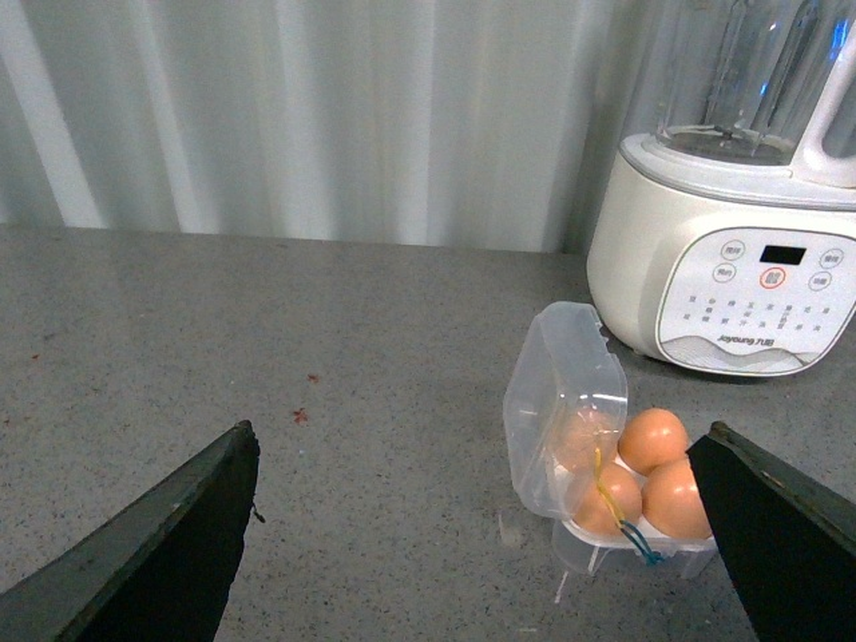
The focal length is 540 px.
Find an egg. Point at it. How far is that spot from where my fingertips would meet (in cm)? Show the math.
Where the fingertips would meet: pixel (474, 441), depth ≈ 10.2 cm
Egg: pixel (656, 440), depth ≈ 33.2 cm
Ahead = object depth - fingertip depth = 33.2 - 10.2 = 23.0 cm
Right of the fingertips ≈ 13.4 cm
Down from the fingertips ≈ 4.8 cm
Distance = √(ahead² + right² + down²) = √(23.0² + 13.4² + 4.8²) = 27.0 cm
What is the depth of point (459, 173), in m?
0.645
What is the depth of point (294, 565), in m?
0.306
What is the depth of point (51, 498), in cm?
33.8
